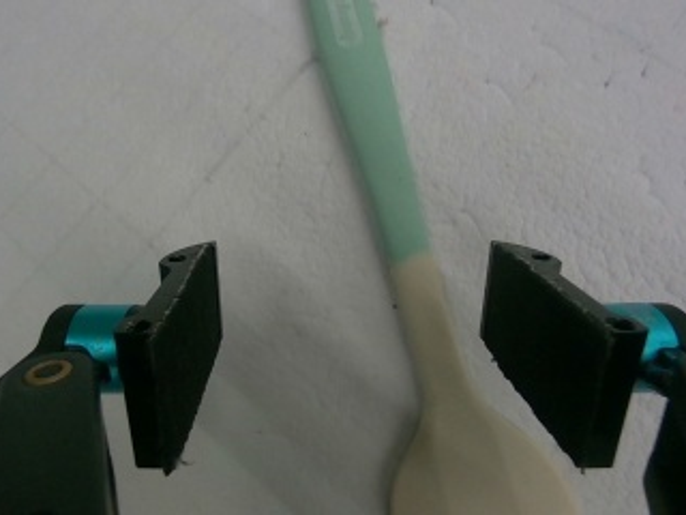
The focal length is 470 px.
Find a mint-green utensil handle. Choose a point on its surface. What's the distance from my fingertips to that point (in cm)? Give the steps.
Where the fingertips would meet: at (341, 284), depth ≈ 11.2 cm
Mint-green utensil handle: at (350, 46), depth ≈ 13.3 cm
Forward = object depth - fingertip depth = 13.3 - 11.2 = 2.1 cm
Right of the fingertips ≈ 0.4 cm
Down from the fingertips ≈ -6.7 cm
Straight-line distance = √(forward² + right² + down²) = √(2.1² + 0.4² + (-6.7)²) = 7.0 cm
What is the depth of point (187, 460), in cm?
11.7
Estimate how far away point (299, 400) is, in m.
0.118
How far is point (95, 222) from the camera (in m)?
0.131
